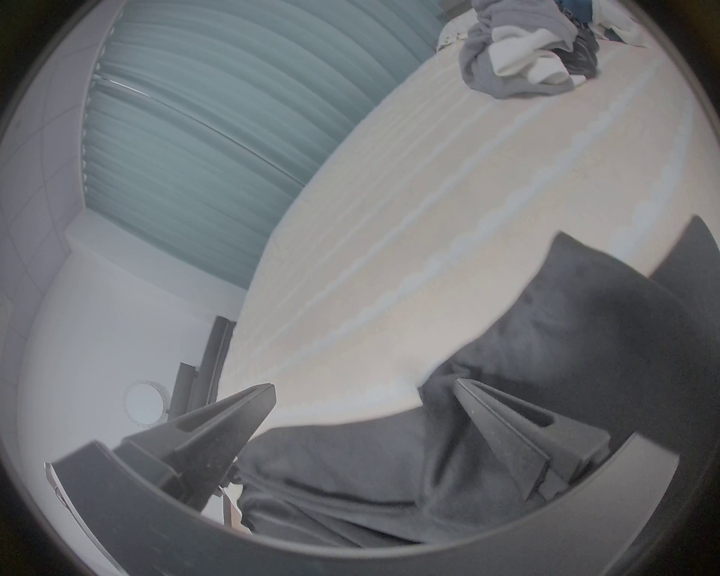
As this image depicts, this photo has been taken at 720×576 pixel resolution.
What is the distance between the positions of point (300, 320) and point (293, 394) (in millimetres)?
116

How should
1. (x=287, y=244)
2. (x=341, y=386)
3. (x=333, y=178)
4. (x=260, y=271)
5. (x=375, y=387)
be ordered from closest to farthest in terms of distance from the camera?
(x=375, y=387)
(x=341, y=386)
(x=333, y=178)
(x=287, y=244)
(x=260, y=271)

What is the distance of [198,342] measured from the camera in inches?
68.39

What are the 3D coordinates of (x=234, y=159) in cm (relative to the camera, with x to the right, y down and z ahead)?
(-94.5, -97.2, 114.4)

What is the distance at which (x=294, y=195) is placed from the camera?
1451 millimetres

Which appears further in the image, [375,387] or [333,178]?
[333,178]

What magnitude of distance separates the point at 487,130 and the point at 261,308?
665 millimetres

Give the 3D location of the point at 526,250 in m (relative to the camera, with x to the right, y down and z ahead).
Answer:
(0.107, -0.024, 0.101)

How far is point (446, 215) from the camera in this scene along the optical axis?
165 mm

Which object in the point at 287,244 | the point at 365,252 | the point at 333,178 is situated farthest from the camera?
the point at 287,244

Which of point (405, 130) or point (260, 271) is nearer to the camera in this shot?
point (405, 130)

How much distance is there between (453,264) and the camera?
14.1 centimetres

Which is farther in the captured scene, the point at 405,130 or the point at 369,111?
the point at 369,111

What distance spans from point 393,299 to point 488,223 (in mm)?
102

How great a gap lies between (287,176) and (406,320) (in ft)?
5.16

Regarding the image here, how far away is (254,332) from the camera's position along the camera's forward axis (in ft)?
1.75

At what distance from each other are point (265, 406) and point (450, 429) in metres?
0.10

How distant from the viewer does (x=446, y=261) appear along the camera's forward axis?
148mm

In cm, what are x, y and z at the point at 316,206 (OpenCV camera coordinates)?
(-13.6, -25.4, 57.5)

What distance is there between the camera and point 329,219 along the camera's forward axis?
41.1 cm

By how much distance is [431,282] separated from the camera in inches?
5.96

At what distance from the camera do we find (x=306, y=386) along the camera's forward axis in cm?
22.3

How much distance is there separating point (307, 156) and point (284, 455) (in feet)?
5.18
